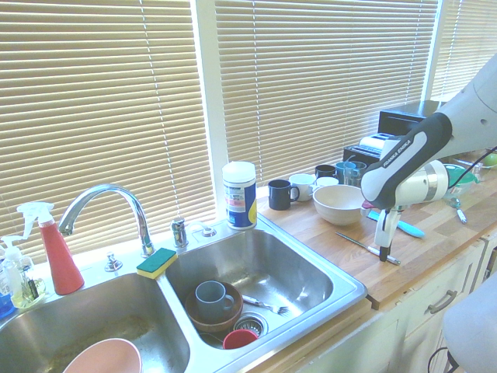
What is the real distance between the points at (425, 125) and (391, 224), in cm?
29.0
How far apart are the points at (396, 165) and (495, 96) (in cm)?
18.7
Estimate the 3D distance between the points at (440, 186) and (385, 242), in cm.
18.3
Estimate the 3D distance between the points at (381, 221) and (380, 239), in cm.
4.7
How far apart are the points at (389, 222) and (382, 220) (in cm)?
1.6
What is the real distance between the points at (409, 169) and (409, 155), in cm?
2.6
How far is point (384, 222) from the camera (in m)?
0.719
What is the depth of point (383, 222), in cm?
71.9
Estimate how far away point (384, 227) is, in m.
0.727
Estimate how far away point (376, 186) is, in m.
0.629
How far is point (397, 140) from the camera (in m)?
0.699
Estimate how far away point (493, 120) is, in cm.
43.8
